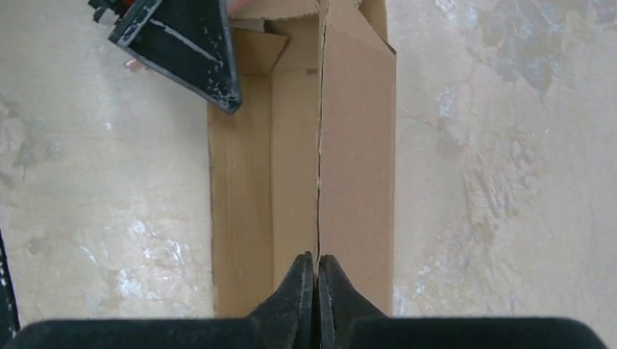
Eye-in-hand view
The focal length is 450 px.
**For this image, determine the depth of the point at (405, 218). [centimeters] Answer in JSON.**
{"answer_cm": 35.1}

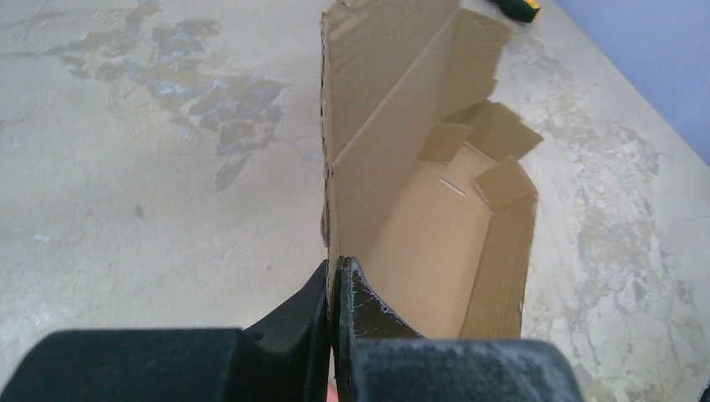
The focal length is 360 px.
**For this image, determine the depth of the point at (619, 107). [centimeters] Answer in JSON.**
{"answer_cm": 48.5}

